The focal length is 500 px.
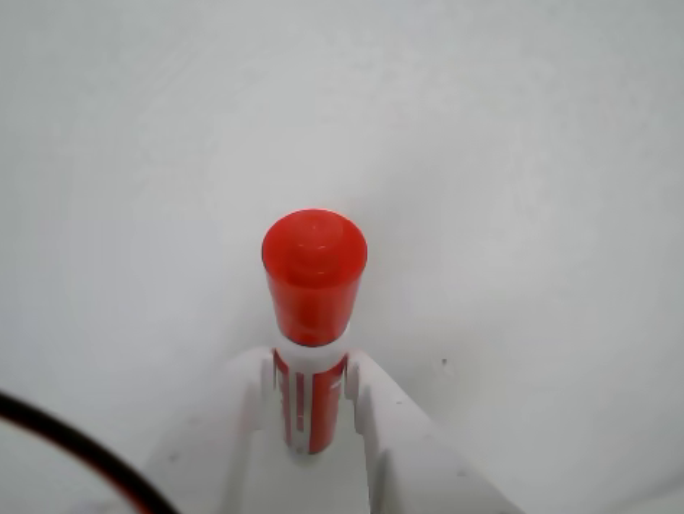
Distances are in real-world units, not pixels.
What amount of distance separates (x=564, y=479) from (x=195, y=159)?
188mm

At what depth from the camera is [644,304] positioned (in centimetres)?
17.8

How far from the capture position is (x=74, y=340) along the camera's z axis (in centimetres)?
17.0

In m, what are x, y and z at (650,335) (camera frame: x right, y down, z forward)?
(0.108, 0.028, 0.182)

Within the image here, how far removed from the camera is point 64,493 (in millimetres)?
196

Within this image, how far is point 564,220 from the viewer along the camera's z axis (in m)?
0.17

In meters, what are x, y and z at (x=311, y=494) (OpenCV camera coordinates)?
(-0.012, 0.097, 0.199)

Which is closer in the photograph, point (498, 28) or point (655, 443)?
point (498, 28)

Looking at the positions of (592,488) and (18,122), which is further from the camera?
(592,488)

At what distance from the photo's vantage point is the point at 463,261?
6.66 inches

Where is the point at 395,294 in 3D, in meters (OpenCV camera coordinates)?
(0.018, 0.013, 0.172)

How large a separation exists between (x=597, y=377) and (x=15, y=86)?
0.697ft

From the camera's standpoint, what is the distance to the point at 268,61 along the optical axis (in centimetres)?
14.4

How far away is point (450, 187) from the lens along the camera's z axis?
0.16 metres

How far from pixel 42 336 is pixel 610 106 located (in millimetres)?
197

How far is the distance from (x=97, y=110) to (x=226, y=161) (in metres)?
0.04

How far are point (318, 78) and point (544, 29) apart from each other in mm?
64

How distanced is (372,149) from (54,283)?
112 mm

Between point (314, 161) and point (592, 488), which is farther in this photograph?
point (592, 488)

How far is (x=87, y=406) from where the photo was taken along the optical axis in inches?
7.12

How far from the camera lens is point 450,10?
14.3 centimetres
